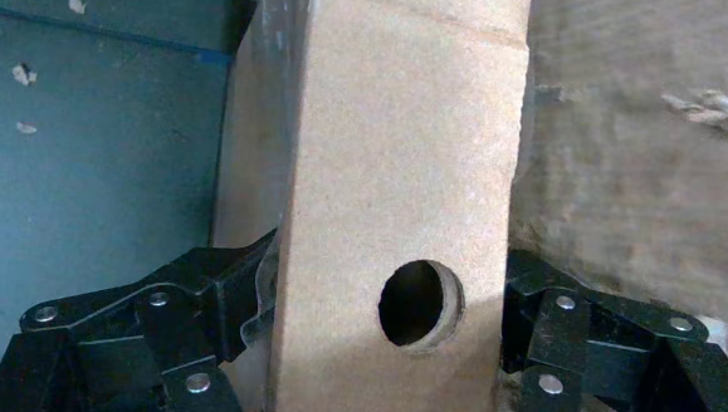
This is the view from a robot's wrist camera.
Of pixel <86, 199> and pixel <567, 24>, the one nearer the lens is pixel <567, 24>.
Pixel <229, 322> is at a depth of 11.7 centimetres.
Along the camera's viewing axis, pixel <675, 307> is 12.3 centimetres out.
Along the camera's viewing axis, pixel <353, 374> is 11.1 centimetres out.
